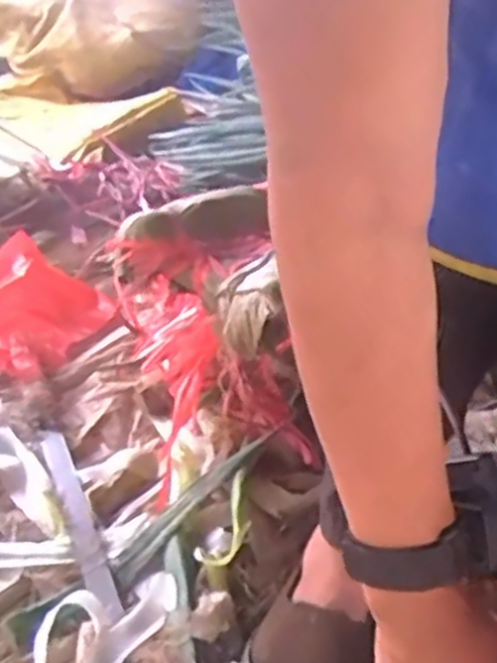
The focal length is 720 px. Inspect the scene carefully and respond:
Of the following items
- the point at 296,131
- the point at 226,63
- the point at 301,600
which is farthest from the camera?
the point at 226,63

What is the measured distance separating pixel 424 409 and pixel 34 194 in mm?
1052

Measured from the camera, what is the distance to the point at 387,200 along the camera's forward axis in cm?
30.3

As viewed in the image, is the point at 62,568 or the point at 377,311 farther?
the point at 62,568

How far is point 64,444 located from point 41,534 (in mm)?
124

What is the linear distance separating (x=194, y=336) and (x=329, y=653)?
0.357 meters

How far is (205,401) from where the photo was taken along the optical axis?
85.0 centimetres

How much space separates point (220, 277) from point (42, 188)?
678 millimetres

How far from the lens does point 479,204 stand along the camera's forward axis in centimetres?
47.2

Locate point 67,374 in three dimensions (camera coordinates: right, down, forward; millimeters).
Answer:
(-234, 56, 941)

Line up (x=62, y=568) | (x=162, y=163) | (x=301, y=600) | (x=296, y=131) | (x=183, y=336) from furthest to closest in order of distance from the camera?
1. (x=162, y=163)
2. (x=183, y=336)
3. (x=62, y=568)
4. (x=301, y=600)
5. (x=296, y=131)

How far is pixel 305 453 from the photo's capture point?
0.789 meters

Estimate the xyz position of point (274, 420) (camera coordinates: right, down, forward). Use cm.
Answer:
(2.7, 9.4, 77.8)

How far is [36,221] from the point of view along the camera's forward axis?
4.034 ft

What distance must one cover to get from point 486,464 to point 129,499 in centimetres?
48.0

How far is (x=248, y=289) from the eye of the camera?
670 mm

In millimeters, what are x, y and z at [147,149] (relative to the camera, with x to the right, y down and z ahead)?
(-213, -383, 1505)

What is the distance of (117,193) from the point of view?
1.349 m

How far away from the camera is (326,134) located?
278 millimetres

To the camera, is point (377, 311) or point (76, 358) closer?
point (377, 311)

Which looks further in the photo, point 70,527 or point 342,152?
point 70,527

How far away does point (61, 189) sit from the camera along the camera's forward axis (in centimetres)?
129.8

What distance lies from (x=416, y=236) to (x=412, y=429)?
93mm
